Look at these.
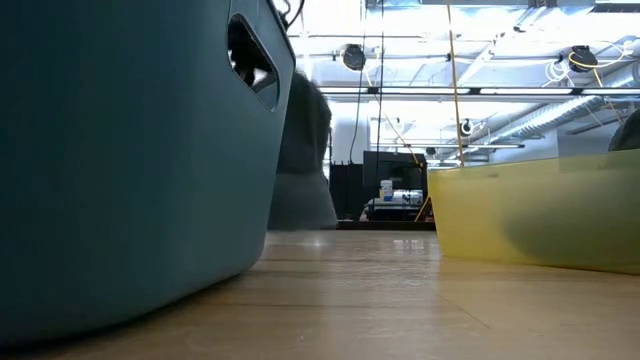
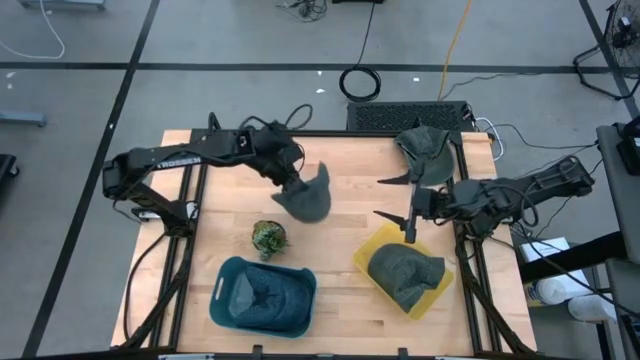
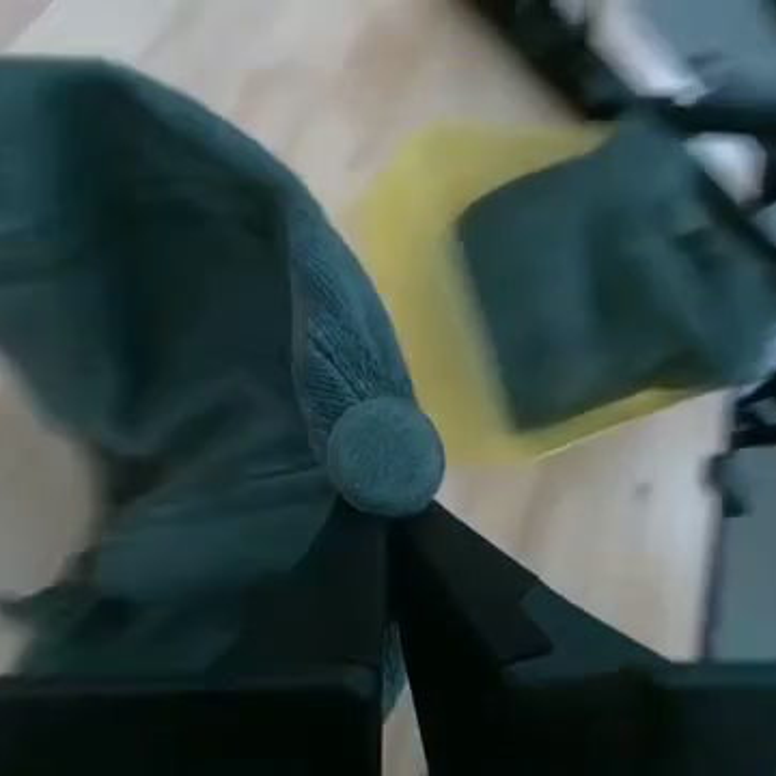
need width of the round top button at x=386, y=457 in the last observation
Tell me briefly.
The round top button at x=386, y=457 in the last observation: about 0.016 meters.
